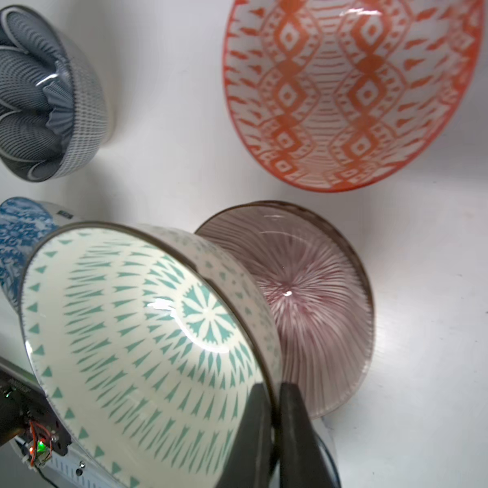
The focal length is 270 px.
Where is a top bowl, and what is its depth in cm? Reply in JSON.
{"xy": [347, 78], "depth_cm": 16.8}
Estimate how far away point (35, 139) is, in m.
0.240
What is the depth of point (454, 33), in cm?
12.1
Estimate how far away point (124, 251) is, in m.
0.120
